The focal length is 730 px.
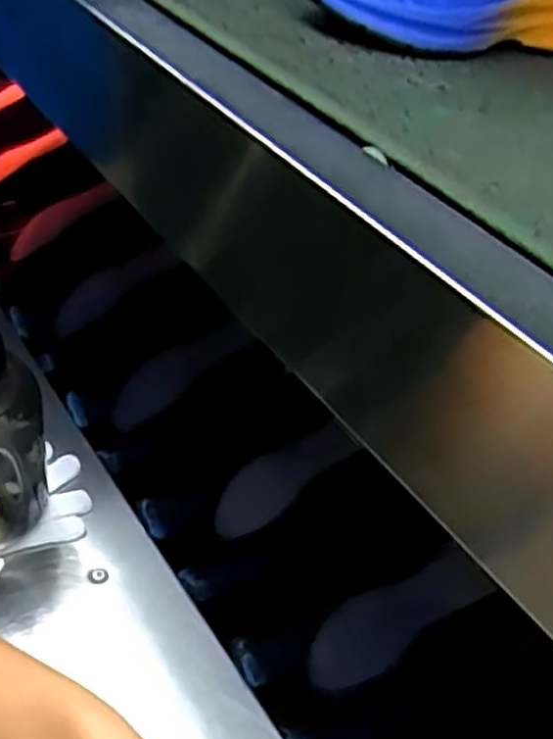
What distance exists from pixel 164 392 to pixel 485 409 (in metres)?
0.353

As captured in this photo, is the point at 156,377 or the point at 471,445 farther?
the point at 156,377

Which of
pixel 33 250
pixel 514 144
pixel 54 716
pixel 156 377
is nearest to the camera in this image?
pixel 54 716

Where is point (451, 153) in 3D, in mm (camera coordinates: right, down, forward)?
(84, -103, 388)

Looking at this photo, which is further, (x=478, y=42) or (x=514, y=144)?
(x=478, y=42)

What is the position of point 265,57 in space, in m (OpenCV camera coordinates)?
(-0.009, -0.179, 0.458)

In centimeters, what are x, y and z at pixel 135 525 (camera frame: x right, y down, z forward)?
(-13.2, 14.6, 65.9)

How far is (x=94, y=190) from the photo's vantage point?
40.04 inches

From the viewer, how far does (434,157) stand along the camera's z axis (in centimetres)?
38.1

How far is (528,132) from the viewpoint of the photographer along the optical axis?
1.405 feet

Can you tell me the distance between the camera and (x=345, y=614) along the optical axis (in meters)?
0.651

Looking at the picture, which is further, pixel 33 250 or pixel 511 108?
pixel 33 250

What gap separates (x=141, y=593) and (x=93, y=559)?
0.055m

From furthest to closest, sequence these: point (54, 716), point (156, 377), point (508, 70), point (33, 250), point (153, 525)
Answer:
point (33, 250) > point (156, 377) > point (153, 525) > point (508, 70) > point (54, 716)

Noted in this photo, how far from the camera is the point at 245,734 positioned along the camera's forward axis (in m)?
0.527

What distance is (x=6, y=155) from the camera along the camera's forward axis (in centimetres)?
106.3

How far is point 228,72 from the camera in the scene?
40.9cm

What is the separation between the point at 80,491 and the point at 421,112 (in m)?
0.441

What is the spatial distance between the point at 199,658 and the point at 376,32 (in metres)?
0.465

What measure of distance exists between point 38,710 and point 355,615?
44.2 cm

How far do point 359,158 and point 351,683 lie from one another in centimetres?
45.2

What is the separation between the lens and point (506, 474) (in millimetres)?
647

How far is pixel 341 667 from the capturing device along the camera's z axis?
0.625 m
